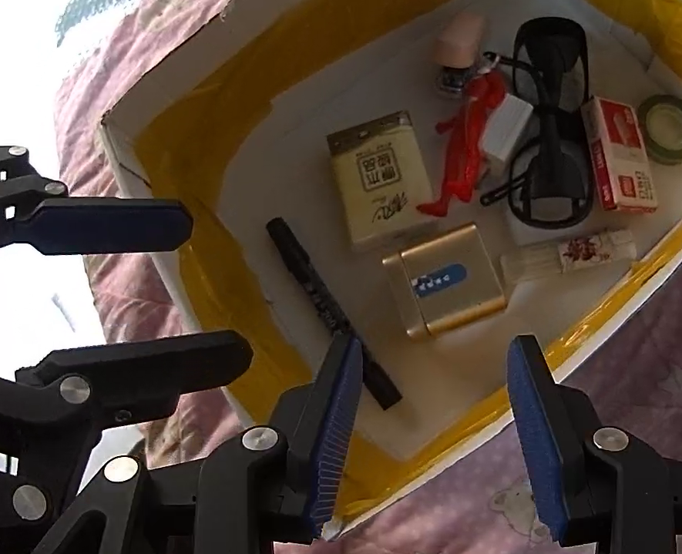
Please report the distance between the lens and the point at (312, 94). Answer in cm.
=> 30.4 cm.
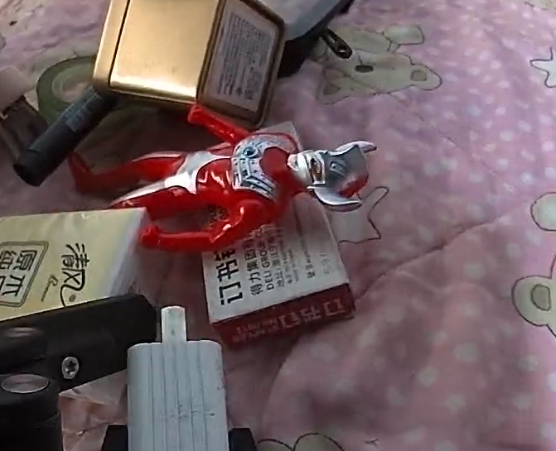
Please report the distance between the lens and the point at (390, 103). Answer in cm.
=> 19.0 cm.
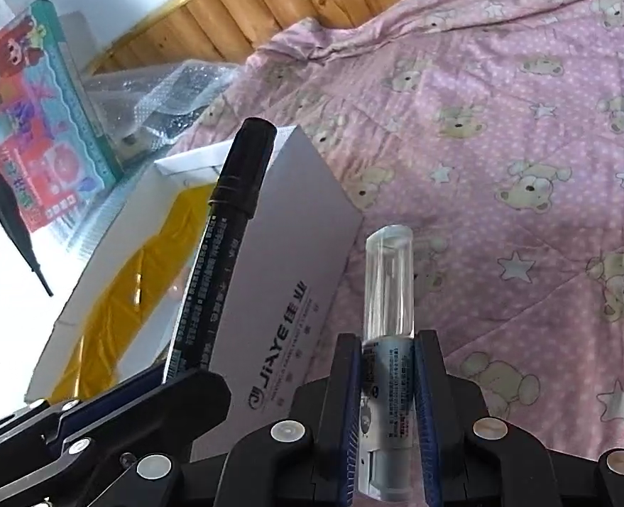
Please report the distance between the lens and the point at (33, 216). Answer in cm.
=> 92.9 cm.
